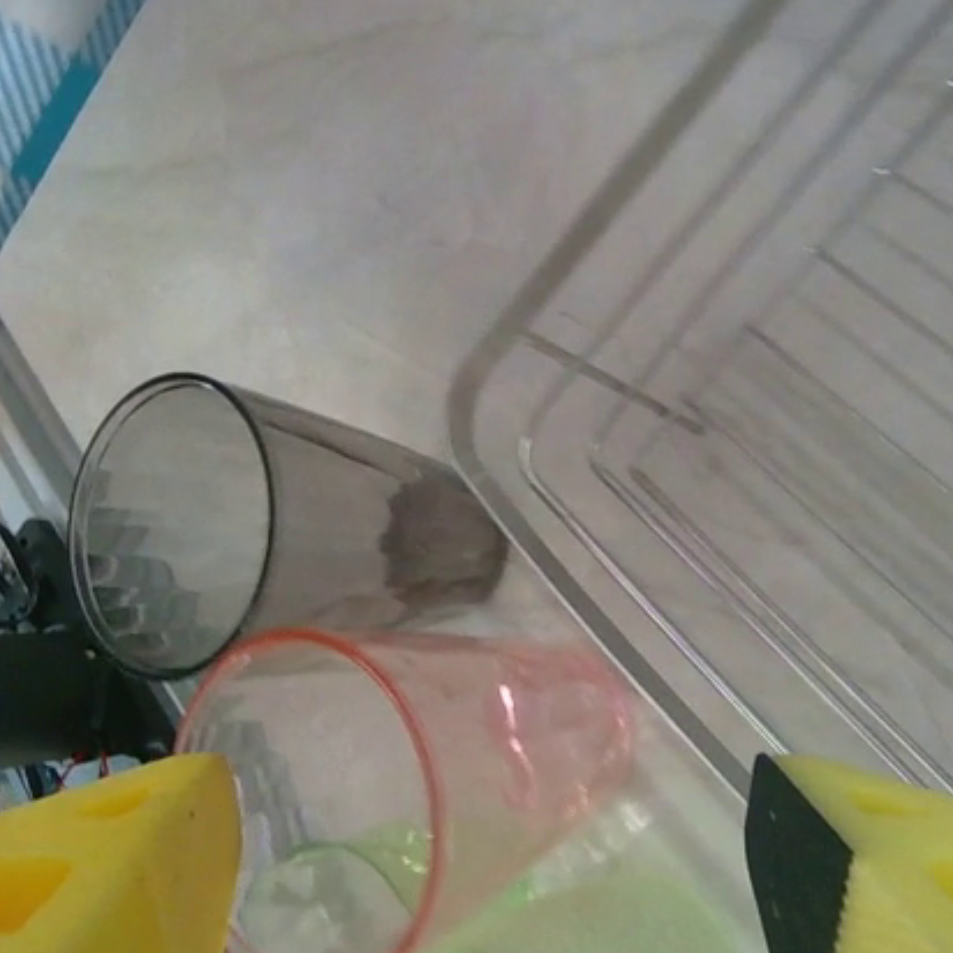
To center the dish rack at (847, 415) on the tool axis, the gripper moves 115 millimeters right and 43 millimeters down.
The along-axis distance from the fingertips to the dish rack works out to 198 millimeters.
